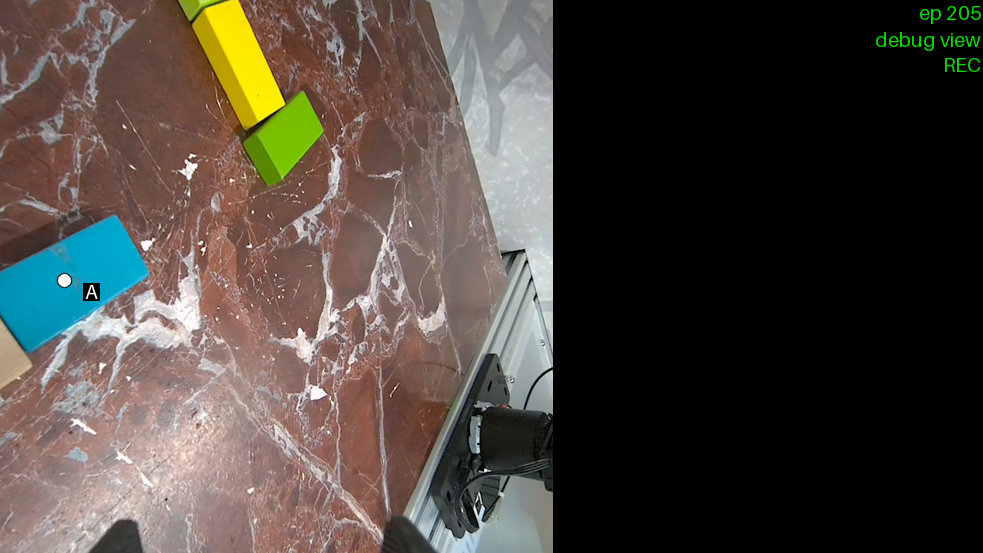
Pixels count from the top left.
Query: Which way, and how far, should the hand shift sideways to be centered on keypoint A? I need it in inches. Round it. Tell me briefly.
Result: From here, 3 inches left.
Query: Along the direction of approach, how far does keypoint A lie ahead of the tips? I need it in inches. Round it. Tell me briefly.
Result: Something like 3 inches.
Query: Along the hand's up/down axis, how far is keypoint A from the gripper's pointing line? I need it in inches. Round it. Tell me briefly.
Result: 1 inch up in the tool frame.
